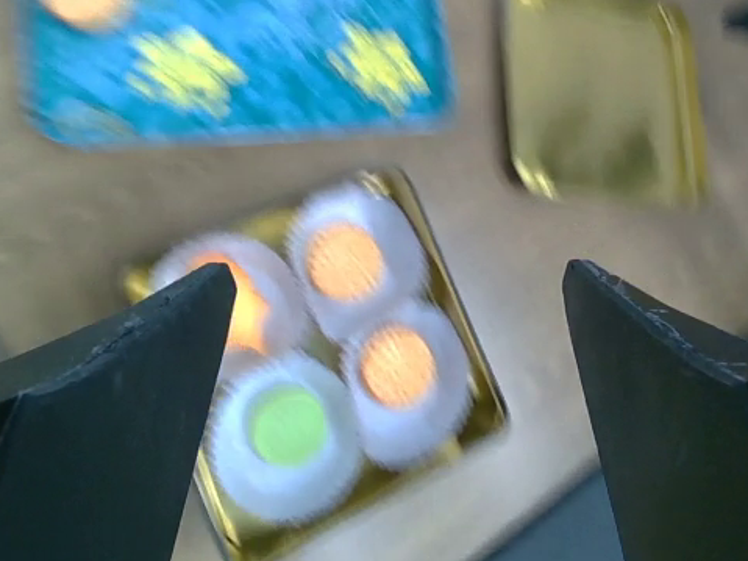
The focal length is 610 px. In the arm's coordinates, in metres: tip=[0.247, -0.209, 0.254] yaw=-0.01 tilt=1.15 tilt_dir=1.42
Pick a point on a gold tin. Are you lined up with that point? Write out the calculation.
Gold tin: at (601, 63)
Spot straight below the gripper: (287, 327)
Gap right in the image ~ 0.248 m
Gap up in the image ~ 0.215 m
Image right, in the arm's axes = (cos(yaw), sin(yaw)) = (cos(-0.01), sin(-0.01)) = (1.000, -0.010)
Image up, in the arm's axes = (-sin(yaw), cos(yaw)) = (0.010, 1.000)
Move = gap right * image right + gap up * image up = 0.248 * (1.000, -0.010) + 0.215 * (0.010, 1.000) = (0.250, 0.213) m
New position = tip + move = (0.247, -0.209) + (0.250, 0.213) = (0.497, 0.004) m
Length of the move = sqrt(0.250**2 + 0.213**2) = 0.328 m
Lined up (within 0.02 m)? 0.328 >= 0.02, so no
